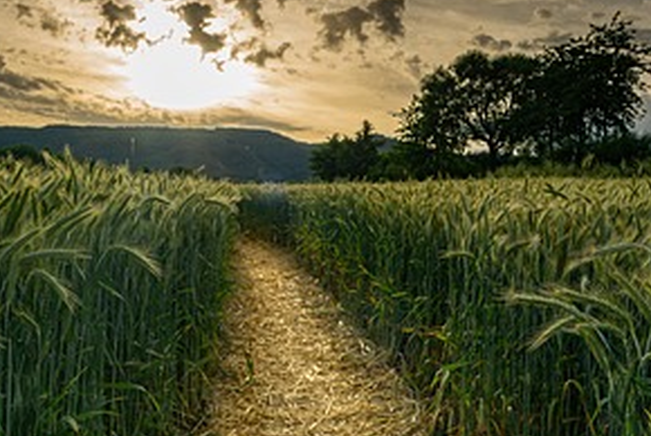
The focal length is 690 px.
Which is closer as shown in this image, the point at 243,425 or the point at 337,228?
the point at 243,425

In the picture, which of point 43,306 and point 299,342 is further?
point 299,342

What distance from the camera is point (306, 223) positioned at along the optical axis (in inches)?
623

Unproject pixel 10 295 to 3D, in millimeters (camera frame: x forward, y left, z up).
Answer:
(2316, 1069, -267)

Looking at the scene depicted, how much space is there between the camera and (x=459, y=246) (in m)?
4.59

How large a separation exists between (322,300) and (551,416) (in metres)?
7.47

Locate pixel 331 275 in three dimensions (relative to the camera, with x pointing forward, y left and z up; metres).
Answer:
(11.45, -0.09, -0.98)

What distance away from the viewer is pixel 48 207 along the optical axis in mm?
3287

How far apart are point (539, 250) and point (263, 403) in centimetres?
312

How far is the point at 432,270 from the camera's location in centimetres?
549

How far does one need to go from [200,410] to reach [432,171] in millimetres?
49488

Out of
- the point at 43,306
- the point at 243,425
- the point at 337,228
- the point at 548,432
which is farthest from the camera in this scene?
the point at 337,228

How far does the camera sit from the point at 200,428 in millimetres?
4992

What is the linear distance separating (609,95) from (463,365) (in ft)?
157

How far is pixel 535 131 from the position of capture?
5039cm

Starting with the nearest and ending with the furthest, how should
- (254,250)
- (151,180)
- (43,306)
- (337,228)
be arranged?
1. (43,306)
2. (151,180)
3. (337,228)
4. (254,250)

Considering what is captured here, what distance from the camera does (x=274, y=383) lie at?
6290 mm

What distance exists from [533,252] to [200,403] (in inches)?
126

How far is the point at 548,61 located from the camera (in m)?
51.2

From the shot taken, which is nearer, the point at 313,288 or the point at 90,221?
the point at 90,221

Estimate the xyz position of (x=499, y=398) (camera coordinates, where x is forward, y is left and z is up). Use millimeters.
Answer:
(3711, -959, -1001)

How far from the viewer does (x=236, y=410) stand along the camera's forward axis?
5499mm

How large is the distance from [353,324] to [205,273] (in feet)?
7.98
